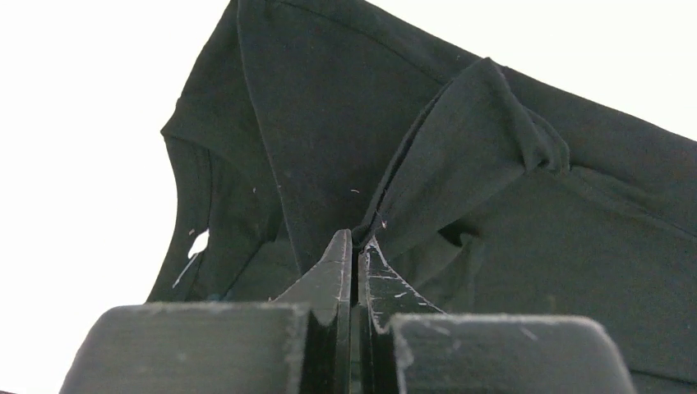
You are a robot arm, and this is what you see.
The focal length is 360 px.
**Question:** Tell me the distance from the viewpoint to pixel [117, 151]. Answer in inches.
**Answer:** 10.0 in.

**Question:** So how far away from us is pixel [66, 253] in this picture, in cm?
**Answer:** 27.2 cm.

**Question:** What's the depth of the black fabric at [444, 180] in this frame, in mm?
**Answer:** 226 mm.

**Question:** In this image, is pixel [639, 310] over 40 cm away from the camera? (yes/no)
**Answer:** No.

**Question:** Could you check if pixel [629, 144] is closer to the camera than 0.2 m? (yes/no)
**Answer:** No.

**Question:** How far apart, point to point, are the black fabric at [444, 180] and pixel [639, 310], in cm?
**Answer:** 20.8 cm.

